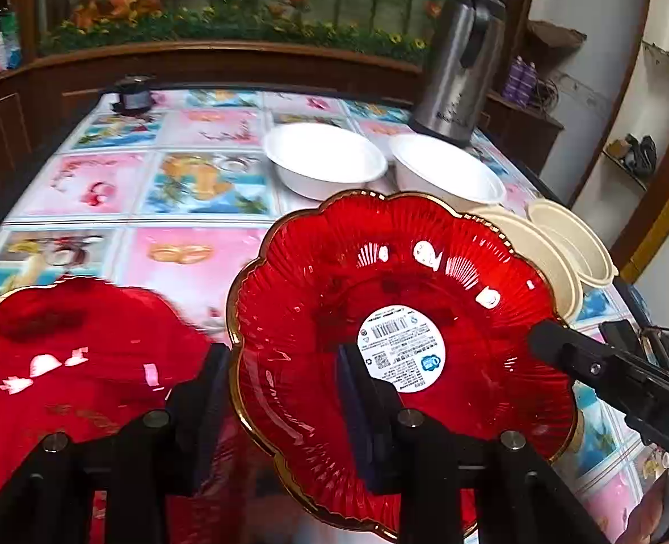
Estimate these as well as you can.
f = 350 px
farthest of the surface at x=105, y=276 and the surface at x=276, y=72 ... surface at x=276, y=72
the surface at x=324, y=195 z-depth (millimeters) ... 348
depth to the surface at x=247, y=542 (millimeters) ... 139
depth at the surface at x=428, y=28 (millimeters) ... 1205
depth reading for the surface at x=403, y=371 (millimeters) ... 157
lens-to-surface at x=549, y=104 distance (millimeters) ... 1393
Distance (the surface at x=324, y=195, the surface at x=403, y=371) (millimeters) ... 231
